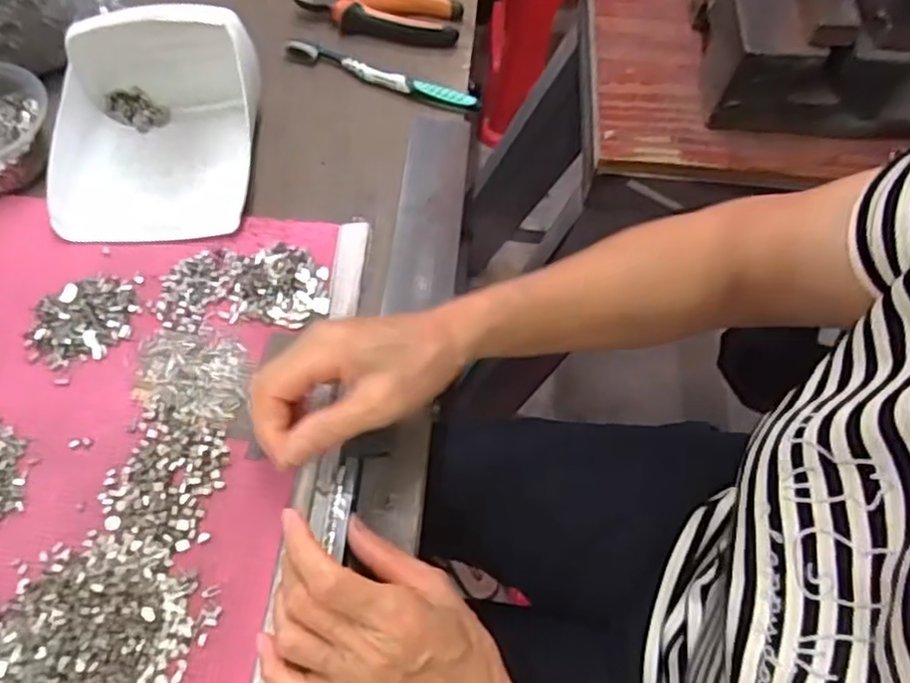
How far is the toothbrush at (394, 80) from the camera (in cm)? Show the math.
Edge pixels: (285, 46), (480, 107)
Real size across the view ≈ 17.7 cm
Size in pixels = √((480 − 285)² + (107 − 46)²) = 204 px
Focal length ≈ 670 px
Distance from the camera = focal length × real size / size in pixels = 670 × 17.7 / 204 = 58.1 cm
